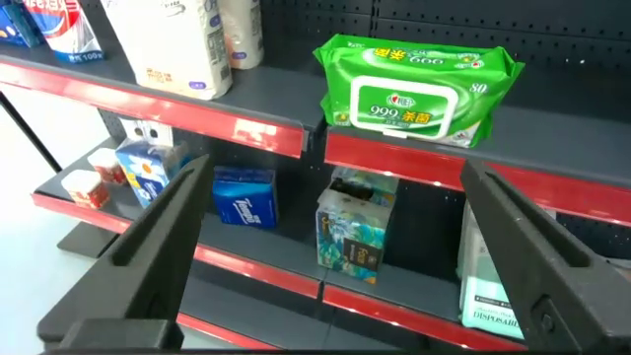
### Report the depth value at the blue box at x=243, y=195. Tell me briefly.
Somewhere near 28.8 inches.

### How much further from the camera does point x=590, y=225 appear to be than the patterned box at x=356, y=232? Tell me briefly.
Estimated 5.4 inches.

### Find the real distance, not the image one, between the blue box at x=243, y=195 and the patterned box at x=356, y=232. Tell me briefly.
Around 11.1 inches.

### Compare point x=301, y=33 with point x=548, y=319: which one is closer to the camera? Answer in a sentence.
Point x=548, y=319 is in front.

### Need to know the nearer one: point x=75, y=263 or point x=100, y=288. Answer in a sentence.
I'd say point x=100, y=288.

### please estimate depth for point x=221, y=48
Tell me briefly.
Around 17.5 inches.

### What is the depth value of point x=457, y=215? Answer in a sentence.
It's roughly 33.0 inches from the lens.

